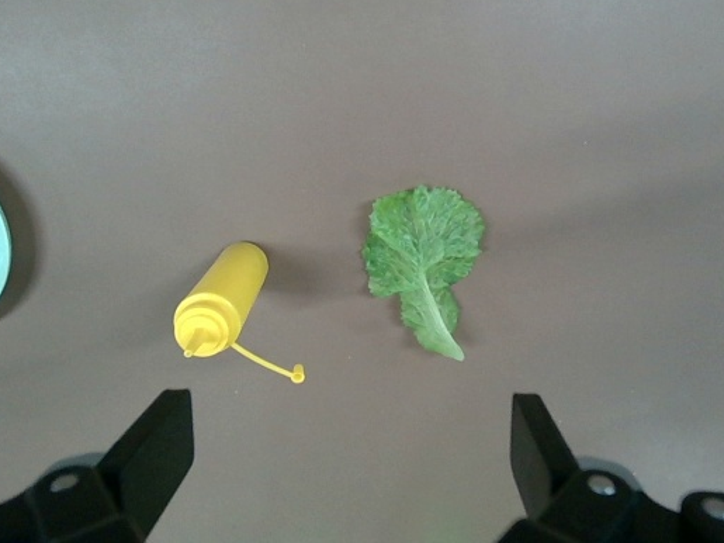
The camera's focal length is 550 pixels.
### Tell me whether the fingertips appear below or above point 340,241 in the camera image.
below

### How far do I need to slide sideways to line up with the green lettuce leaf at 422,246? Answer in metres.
right: 0.042m

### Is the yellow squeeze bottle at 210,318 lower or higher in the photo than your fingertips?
higher

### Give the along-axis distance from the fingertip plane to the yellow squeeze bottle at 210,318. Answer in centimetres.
21.1cm

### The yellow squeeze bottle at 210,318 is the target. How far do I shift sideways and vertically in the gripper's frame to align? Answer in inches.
left: 4.5in and down: 1.6in

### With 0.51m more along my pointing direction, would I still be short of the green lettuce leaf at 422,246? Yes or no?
no

